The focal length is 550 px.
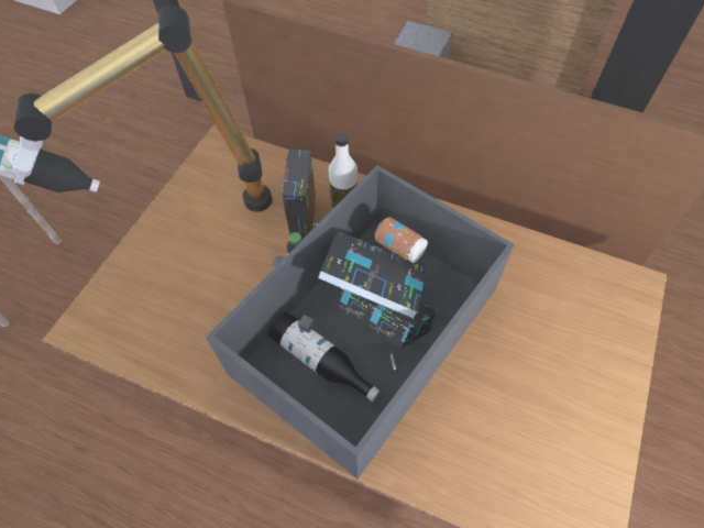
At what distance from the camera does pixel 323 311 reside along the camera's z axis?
1.437 metres

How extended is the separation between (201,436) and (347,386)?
789 millimetres

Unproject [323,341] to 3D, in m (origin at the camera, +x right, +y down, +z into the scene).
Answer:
(-0.066, 0.185, 1.320)

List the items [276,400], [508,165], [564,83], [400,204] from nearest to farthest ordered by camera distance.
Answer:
[276,400]
[400,204]
[508,165]
[564,83]

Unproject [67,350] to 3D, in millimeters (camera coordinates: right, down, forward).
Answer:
(-703, 214, 1398)

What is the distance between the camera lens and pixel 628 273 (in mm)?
1485

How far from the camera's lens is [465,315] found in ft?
4.057

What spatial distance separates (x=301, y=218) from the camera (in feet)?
4.848

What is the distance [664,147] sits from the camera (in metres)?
1.408

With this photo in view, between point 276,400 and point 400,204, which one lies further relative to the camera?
point 400,204

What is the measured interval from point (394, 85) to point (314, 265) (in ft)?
2.016

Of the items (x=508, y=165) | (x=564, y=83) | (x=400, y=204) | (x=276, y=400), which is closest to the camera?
(x=276, y=400)

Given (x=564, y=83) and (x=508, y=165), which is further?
(x=564, y=83)

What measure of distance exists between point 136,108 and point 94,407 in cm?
147.3

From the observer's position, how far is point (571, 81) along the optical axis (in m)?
2.632

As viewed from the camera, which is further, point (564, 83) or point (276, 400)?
point (564, 83)

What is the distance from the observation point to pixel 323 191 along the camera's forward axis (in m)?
1.650

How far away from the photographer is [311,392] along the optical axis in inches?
52.17

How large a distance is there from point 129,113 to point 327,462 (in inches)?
83.28

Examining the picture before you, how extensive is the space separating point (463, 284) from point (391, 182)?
0.337m

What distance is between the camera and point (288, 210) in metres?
1.452

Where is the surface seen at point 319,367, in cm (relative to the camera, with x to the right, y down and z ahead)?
(-7.5, 24.3, 129.4)

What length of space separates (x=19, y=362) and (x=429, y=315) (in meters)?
1.574
